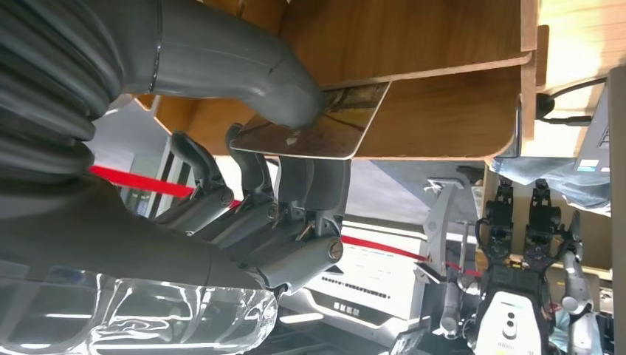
Operator: So how far is the spot at pixel [522, 320] from the spot at pixel [500, 271]? (in m)
Robot: 0.24 meters.
Operator: So how far is the spot at pixel [500, 336] from the spot at pixel [486, 327]? (in m)
Robot: 0.06 meters.
Operator: So how far is the spot at pixel [556, 313] from the spot at pixel [485, 333]? (in m)
Robot: 0.37 meters.
Operator: Depth estimate for the spot at pixel [532, 305], please. (in m)
Robot: 1.49 meters.
Operator: camera to the spot at pixel [556, 313] distance pls
(in m)
Robot: 1.58 meters.
Operator: Depth to the spot at pixel [485, 333], please. (in m)
Robot: 1.59 meters.
Operator: Give me the depth of the spot at pixel [500, 271]. (in m)
Robot: 1.64 meters.
